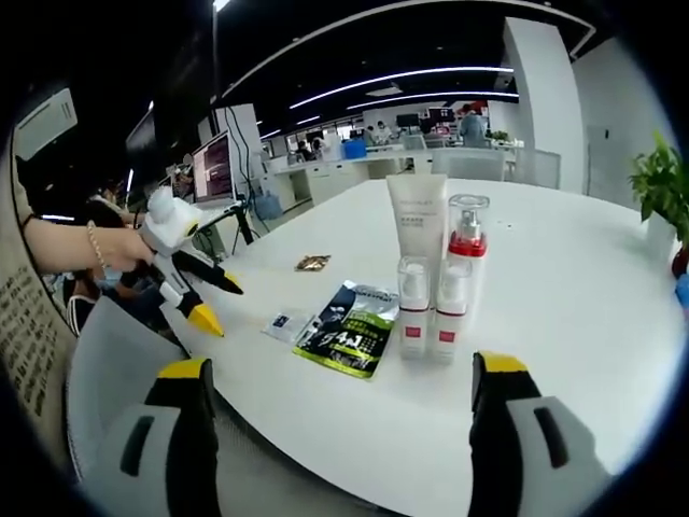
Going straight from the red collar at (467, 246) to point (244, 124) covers five hundred four centimetres.
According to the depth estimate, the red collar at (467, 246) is eighteen centimetres from the camera.
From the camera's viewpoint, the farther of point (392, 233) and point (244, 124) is point (244, 124).
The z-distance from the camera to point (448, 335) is nineteen centimetres.
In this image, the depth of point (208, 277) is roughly thirty centimetres.
